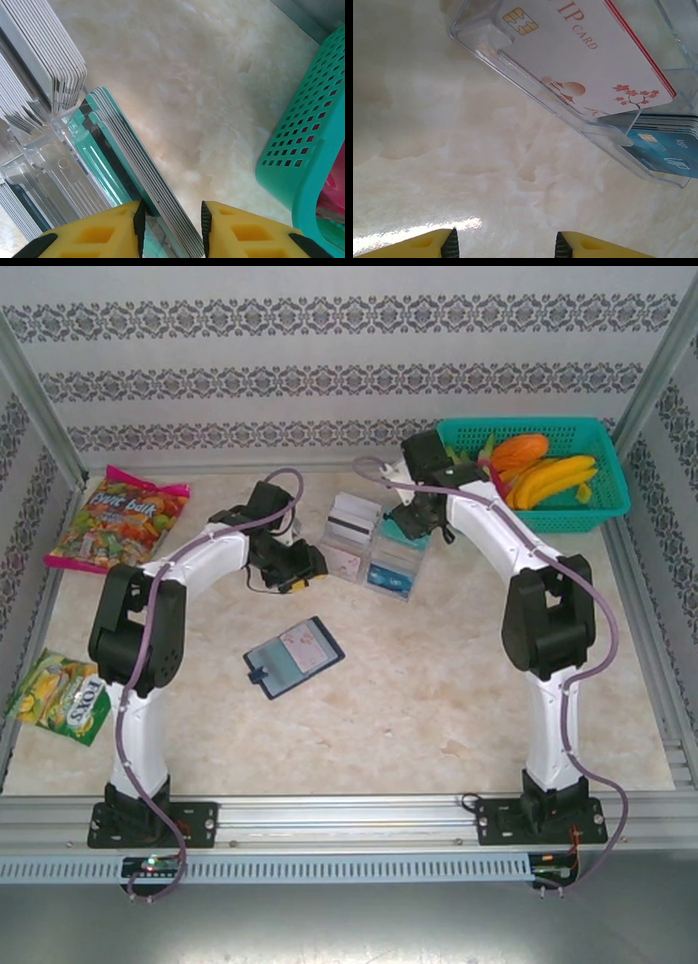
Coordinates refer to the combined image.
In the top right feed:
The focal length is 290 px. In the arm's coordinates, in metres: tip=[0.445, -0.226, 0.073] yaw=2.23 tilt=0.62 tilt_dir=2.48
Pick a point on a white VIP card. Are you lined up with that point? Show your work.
White VIP card: pixel (589, 42)
Where the gripper would land if lowered vertically: (442, 182)
Offset right in the picture ≈ 0.045 m
Offset up in the picture ≈ 0.063 m
Picture right, in the arm's axes = (cos(yaw), sin(yaw)) = (cos(2.23), sin(2.23)) = (-0.612, 0.790)
Picture up, in the arm's axes = (-sin(yaw), cos(yaw)) = (-0.790, -0.612)
Move = offset right × picture right + offset up × picture up = 0.045 × (-0.612, 0.790) + 0.063 × (-0.790, -0.612) = (-0.077, -0.003) m
Goal = tip + move = (0.445, -0.226) + (-0.077, -0.003) = (0.368, -0.229) m
Distance to move = √((-0.077)² + (-0.003)²) = 0.077 m
Lined up (within 0.02 m)? 0.077 ≥ 0.02, so no
